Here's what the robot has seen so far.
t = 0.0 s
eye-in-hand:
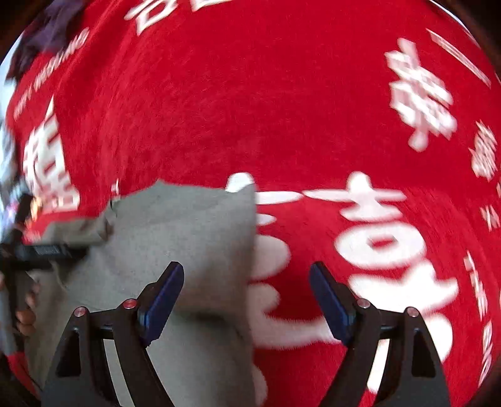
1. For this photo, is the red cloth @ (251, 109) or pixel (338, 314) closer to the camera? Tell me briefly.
Pixel (338, 314), by the look of it.
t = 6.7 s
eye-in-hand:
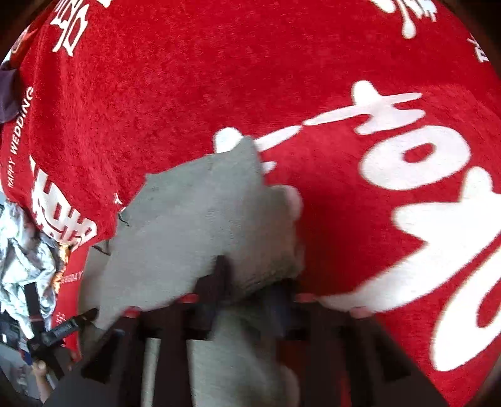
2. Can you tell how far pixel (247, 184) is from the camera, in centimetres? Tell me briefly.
About 16.3 cm from the camera.
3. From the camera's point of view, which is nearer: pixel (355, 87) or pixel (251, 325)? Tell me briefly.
Pixel (251, 325) is closer to the camera.
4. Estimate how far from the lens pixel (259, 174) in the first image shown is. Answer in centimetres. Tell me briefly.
Close to 28.5 cm.
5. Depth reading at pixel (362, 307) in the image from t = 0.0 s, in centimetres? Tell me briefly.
6.8 cm or so.
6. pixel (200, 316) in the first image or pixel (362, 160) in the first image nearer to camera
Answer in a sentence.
It looks like pixel (200, 316) in the first image is nearer.
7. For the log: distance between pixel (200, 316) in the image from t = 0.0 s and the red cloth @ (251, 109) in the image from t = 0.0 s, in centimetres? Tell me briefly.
Around 24.4 cm, point to point.
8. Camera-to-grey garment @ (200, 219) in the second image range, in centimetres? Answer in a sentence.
The grey garment @ (200, 219) in the second image sits about 17.2 cm away.
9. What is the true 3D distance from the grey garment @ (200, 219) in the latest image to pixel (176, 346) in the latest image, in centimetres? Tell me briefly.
Straight line: 12.7 cm.
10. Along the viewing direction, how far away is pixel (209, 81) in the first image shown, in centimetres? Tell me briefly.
21.5 cm.
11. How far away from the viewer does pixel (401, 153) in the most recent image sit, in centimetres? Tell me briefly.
Its depth is about 11.9 cm.
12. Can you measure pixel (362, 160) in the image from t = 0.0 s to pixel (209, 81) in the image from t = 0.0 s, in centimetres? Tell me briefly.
They're about 25.4 cm apart.
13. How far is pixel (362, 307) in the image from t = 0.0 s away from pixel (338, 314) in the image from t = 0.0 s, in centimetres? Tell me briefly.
1.2 cm
